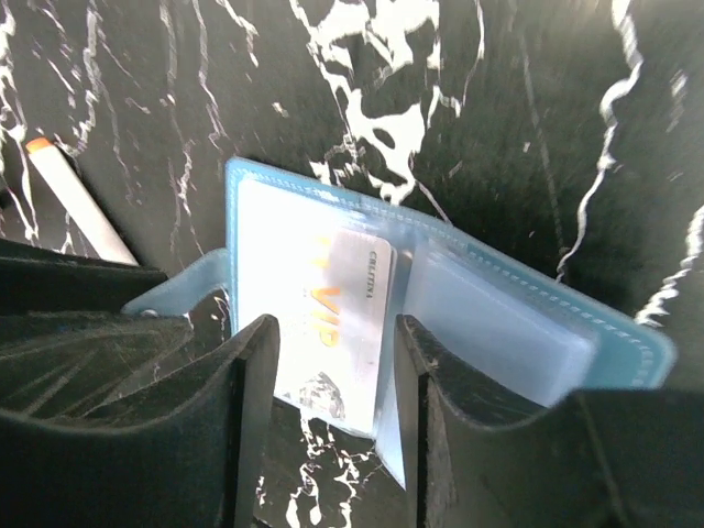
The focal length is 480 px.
distance from camera to the spot at (83,404)? Give it in meters.
Answer: 0.164
need distance the spot at (83,404) to the spot at (469,444)
Give it in meters.
Answer: 0.151
At what distance from the camera does the spot at (209,349) appear? Give it in meters.
Answer: 0.246
